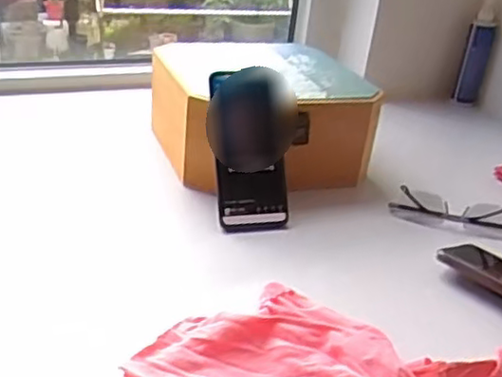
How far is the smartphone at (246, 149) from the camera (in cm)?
68.3
